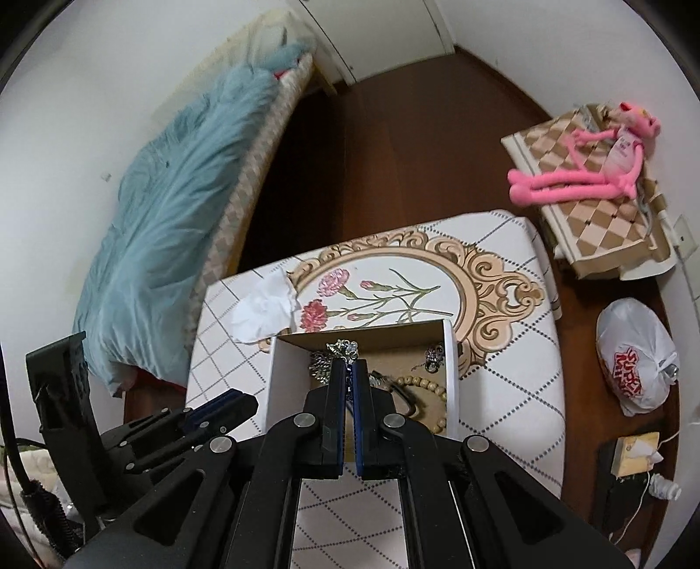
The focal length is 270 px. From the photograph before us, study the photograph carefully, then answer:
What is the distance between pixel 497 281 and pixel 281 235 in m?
1.068

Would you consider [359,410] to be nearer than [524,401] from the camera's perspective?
Yes

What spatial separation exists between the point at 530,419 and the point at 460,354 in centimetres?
10.2

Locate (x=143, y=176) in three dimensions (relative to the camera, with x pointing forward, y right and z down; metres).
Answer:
(1.299, -1.385, -0.824)

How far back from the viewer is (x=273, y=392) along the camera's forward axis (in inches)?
10.23

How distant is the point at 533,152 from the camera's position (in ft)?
1.692

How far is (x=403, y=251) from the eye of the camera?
0.330m

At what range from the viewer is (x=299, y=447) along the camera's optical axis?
0.070 metres

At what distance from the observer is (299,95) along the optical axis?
1.077 metres

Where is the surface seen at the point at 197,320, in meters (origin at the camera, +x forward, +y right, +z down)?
(0.524, -0.327, 0.049)

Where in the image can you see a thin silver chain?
(344, 349)

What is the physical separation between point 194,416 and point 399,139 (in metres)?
1.311

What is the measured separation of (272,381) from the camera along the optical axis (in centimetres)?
26.2

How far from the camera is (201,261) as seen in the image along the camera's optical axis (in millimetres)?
554

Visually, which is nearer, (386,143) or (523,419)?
(523,419)

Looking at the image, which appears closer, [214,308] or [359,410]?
[359,410]

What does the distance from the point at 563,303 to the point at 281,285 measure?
70.0cm

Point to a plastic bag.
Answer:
[637,355]

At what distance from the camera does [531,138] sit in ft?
1.729
